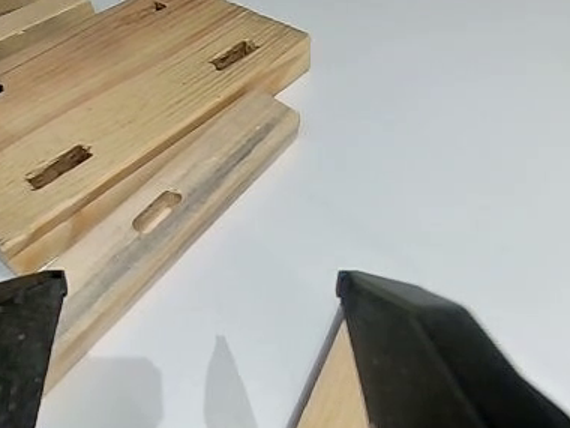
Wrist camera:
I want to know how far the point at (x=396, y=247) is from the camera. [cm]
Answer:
~21.1 cm
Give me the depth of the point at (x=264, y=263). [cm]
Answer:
~19.8 cm
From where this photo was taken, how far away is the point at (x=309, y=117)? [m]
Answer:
~0.264 m
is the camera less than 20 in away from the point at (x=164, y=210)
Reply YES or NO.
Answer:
YES
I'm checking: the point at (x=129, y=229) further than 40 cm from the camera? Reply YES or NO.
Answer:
NO
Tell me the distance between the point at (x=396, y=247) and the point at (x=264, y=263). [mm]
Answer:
~60 mm
